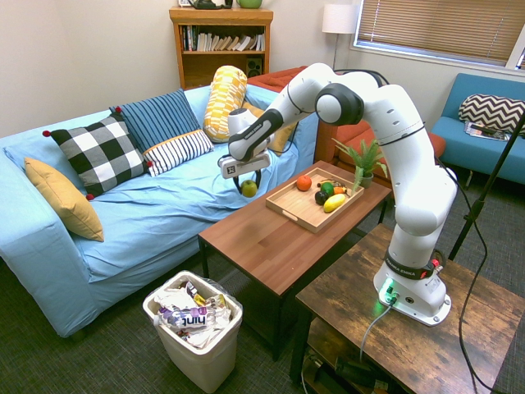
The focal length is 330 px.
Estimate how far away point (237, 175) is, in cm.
128.7
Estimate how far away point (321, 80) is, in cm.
84.6
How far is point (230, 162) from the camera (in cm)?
123.7
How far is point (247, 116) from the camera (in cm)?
112.9
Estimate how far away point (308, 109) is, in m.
0.922
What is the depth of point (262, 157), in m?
1.276
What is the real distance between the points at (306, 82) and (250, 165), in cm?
47.4
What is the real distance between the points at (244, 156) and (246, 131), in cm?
8.6
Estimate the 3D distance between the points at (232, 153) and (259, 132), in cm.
13.9
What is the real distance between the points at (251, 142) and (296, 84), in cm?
22.9
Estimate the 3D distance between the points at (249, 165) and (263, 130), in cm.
30.9
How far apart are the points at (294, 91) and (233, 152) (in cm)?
29.3
